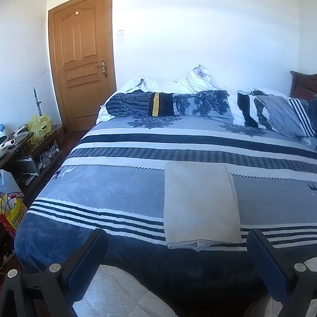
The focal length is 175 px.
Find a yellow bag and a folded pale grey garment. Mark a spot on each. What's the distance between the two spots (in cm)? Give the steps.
Yellow bag: at (39, 128), depth: about 118.9 cm
Folded pale grey garment: at (200, 203), depth: about 50.7 cm
Difference in the image plane: about 146.4 cm
Depth difference = 118.9 - 50.7 = 68.2 cm
Distance = sqrt(difference in the image plane^2 + depth difference^2) = sqrt(146.4^2 + 68.2^2) = 161.5 cm
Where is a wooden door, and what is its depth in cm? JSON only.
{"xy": [82, 61], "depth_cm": 164.2}
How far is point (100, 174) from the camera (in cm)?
67.2
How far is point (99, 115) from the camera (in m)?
1.271
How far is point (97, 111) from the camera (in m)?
2.136
